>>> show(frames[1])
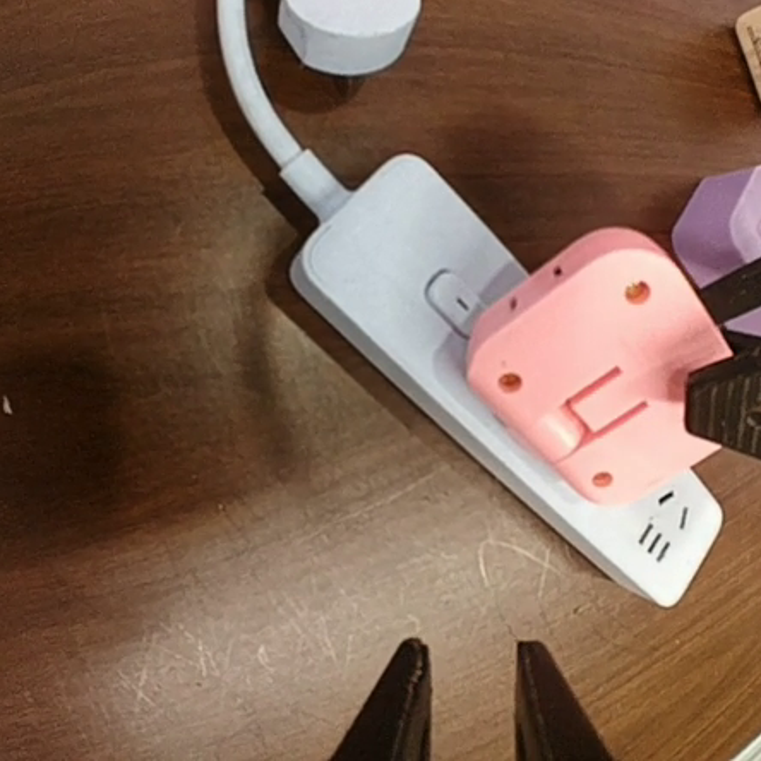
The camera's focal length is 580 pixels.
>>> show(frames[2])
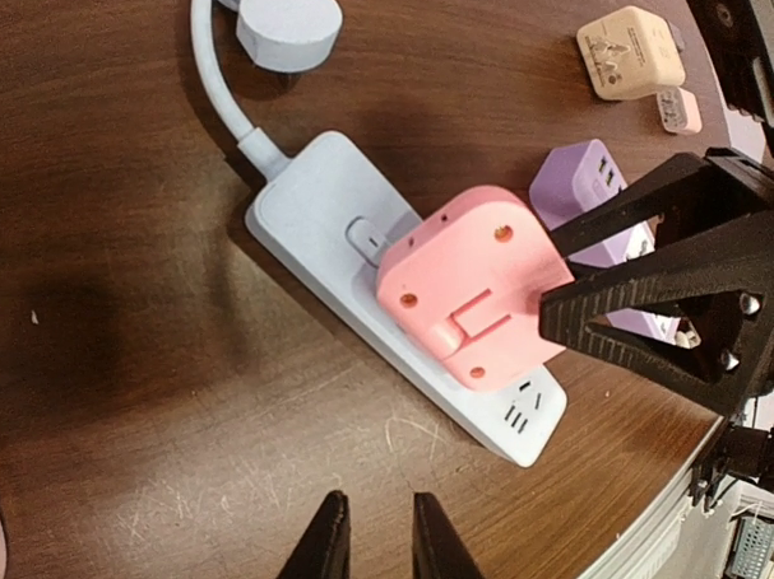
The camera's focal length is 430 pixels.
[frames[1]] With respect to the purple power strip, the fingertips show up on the left side of the frame.
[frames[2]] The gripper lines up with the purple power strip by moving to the right.
